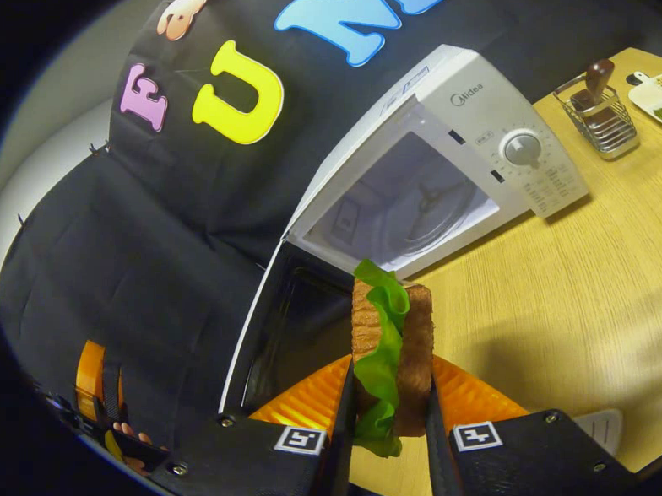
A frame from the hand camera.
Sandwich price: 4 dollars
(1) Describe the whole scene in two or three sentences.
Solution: A gripper with orange fingers holds a toy-like sandwich with a green leafy layer above a wooden surface. Behind it, a white microwave stands with its door open. A black backdrop with colourful letters hangs behind the microwave, and a small wire basket sits on the table.
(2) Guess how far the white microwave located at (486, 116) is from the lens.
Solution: 18.9 centimeters.
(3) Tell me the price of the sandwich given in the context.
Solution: The sandwich costs 4 dollars.
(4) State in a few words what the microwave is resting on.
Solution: The wooden table
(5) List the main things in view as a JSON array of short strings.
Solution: ["microwave", "sandwich", "gripper fingers", "wire basket", "wooden table", "black backdrop", "colourful letters"]
